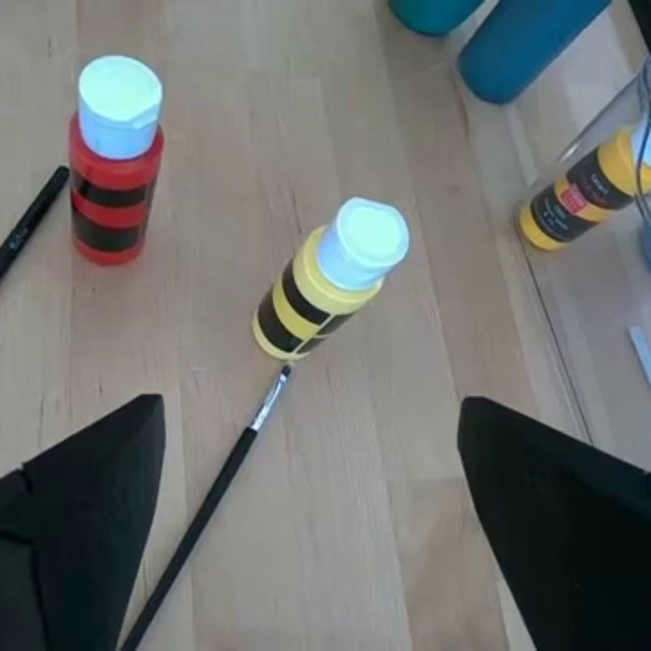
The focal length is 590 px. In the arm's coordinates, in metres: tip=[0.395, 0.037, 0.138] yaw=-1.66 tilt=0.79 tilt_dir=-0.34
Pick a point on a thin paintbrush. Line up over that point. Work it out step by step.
Thin paintbrush: pixel (203, 518)
Going straight down, the gripper lands at: (199, 501)
Gap right in the picture ≈ 0.002 m
Gap up in the picture ≈ -0.007 m
Picture right, in the arm's axes = (cos(yaw), sin(yaw)) = (cos(-1.66), sin(-1.66)) = (-0.089, -0.996)
Picture up, in the arm's axes = (-sin(yaw), cos(yaw)) = (0.996, -0.089)
Move = gap right × picture right + gap up × picture up = 0.002 × (-0.089, -0.996) + (-0.007) × (0.996, -0.089) = (-0.007, -0.001) m
New position = tip + move = (0.395, 0.037) + (-0.007, -0.001) = (0.388, 0.036) m
Distance to move = √((-0.007)² + (-0.001)²) = 0.007 m
Lined up to begin with (within 0.02 m)? 0.007 < 0.02, so yes
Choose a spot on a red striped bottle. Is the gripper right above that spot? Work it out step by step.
Red striped bottle: pixel (116, 163)
Going straight down, the gripper lands at: (199, 501)
Gap right in the picture ≈ -0.047 m
Gap up in the picture ≈ 0.105 m
Picture right, in the arm's axes = (cos(yaw), sin(yaw)) = (cos(-1.66), sin(-1.66)) = (-0.089, -0.996)
Picture up, in the arm's axes = (-sin(yaw), cos(yaw)) = (0.996, -0.089)
Move = gap right × picture right + gap up × picture up = -0.047 × (-0.089, -0.996) + 0.105 × (0.996, -0.089) = (0.109, 0.037) m
New position = tip + move = (0.395, 0.037) + (0.109, 0.037) = (0.504, 0.074) m
Distance to move = √(0.109² + 0.037²) = 0.115 m
Lined up (within 0.02 m)? 0.115 ≥ 0.02, so no
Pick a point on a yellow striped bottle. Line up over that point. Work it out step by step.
Yellow striped bottle: pixel (328, 272)
Going straight down, the gripper lands at: (199, 501)
Gap right in the picture ≈ 0.031 m
Gap up in the picture ≈ 0.072 m
Picture right, in the arm's axes = (cos(yaw), sin(yaw)) = (cos(-1.66), sin(-1.66)) = (-0.089, -0.996)
Picture up, in the arm's axes = (-sin(yaw), cos(yaw)) = (0.996, -0.089)
Move = gap right × picture right + gap up × picture up = 0.031 × (-0.089, -0.996) + 0.072 × (0.996, -0.089) = (0.069, -0.037) m
New position = tip + move = (0.395, 0.037) + (0.069, -0.037) = (0.464, 0.000) m
Distance to move = √(0.069² + (-0.037)²) = 0.078 m
Lined up to begin with (within 0.02 m)? 0.078 ≥ 0.02, so no
